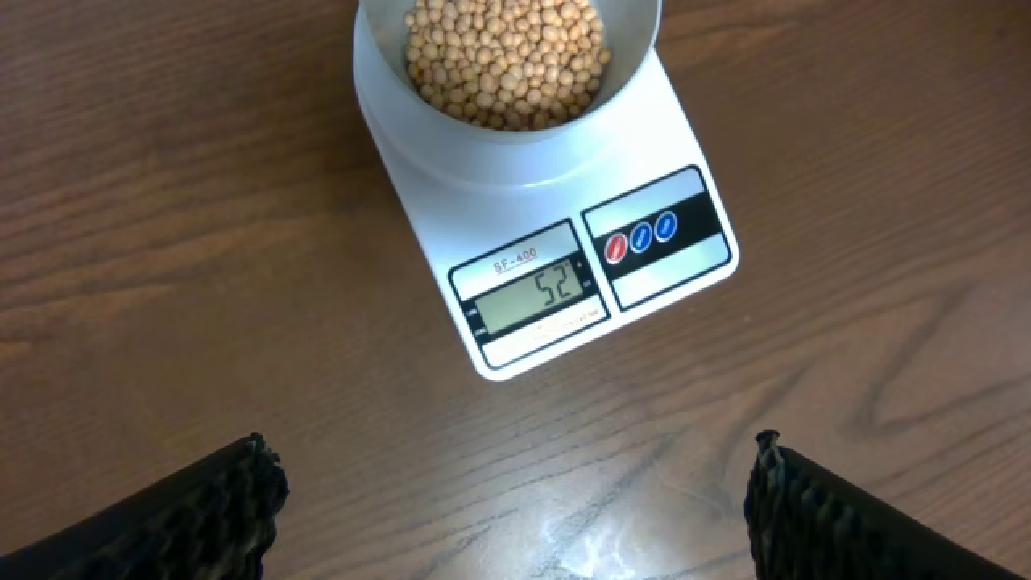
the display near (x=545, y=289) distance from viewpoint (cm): 26
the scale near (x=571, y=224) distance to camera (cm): 26
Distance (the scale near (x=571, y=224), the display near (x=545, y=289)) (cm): 3
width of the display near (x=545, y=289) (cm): 2
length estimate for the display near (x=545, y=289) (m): 0.05
